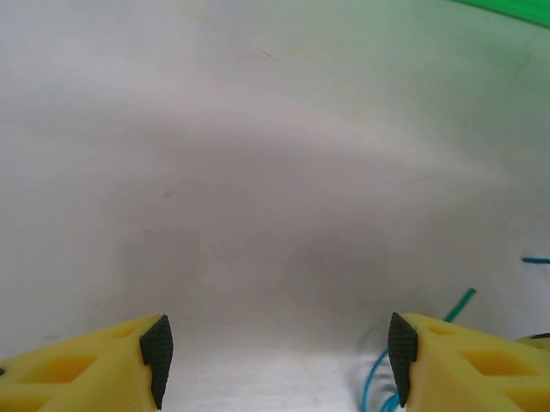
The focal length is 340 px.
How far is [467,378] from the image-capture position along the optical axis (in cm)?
6.0

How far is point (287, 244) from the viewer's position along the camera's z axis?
150 mm

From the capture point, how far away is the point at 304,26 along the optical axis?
0.169 metres

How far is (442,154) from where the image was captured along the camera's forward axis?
0.185 meters

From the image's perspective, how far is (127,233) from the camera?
0.130 meters

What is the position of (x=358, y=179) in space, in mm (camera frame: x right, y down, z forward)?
(41, -13, 166)

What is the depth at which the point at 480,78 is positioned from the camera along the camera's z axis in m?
0.203

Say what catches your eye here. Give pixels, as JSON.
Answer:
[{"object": "blue strand", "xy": [366, 388]}, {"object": "green basket", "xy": [507, 8]}]

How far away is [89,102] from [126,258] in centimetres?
6.3

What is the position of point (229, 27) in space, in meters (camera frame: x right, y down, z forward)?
(-0.022, -0.082, 0.155)

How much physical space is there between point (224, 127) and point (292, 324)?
9.0 cm

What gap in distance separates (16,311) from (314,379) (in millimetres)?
117

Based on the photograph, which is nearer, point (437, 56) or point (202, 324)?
point (202, 324)

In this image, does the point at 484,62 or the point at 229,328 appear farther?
the point at 484,62

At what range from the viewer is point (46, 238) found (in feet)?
0.397

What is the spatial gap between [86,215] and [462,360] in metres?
0.127

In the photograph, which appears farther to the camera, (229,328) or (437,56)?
(437,56)

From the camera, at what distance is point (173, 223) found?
0.445 feet
